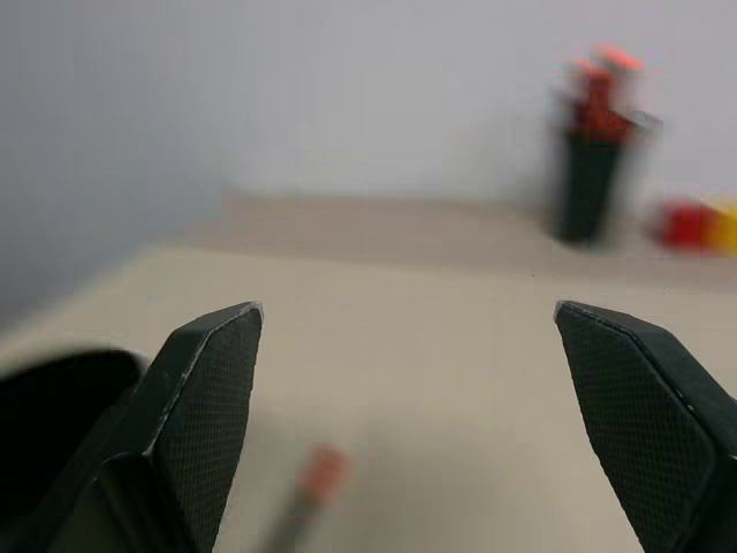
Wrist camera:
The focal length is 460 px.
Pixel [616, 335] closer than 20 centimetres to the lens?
yes

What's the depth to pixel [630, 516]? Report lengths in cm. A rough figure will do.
7 centimetres, roughly.

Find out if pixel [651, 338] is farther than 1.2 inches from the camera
yes

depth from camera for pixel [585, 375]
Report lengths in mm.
Its depth is about 90 millimetres.

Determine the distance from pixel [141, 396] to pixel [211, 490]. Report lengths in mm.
Approximately 20 millimetres.

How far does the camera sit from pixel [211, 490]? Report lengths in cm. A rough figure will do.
That's 7 centimetres.

